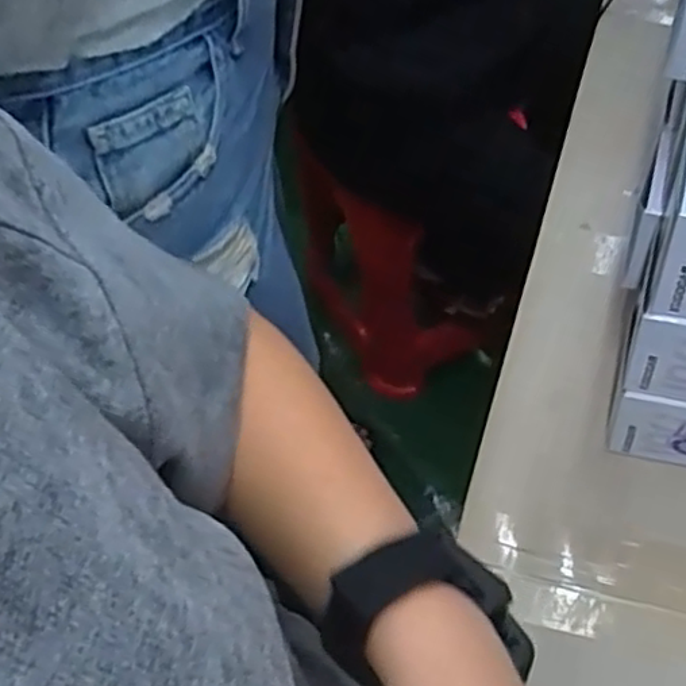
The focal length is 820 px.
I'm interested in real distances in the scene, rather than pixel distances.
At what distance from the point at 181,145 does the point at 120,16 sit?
6.4cm

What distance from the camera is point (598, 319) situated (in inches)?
24.37

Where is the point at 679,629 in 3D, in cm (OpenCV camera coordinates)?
(20.1, 17.0, 45.3)

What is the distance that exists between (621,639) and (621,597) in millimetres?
25

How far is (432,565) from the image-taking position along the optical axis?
28.1 centimetres

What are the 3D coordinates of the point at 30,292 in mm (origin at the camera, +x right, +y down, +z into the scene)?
(-71, -11, 210)

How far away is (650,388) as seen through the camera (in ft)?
1.473

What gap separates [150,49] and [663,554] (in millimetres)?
395

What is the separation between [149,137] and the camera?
0.424 metres

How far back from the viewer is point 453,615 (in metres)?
0.268

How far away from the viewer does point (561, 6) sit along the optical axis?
962mm

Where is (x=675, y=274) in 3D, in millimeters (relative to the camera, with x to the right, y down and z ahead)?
(162, -32, 380)

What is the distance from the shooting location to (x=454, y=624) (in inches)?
10.43

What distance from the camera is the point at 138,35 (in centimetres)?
40.8

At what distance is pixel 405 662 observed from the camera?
9.97 inches
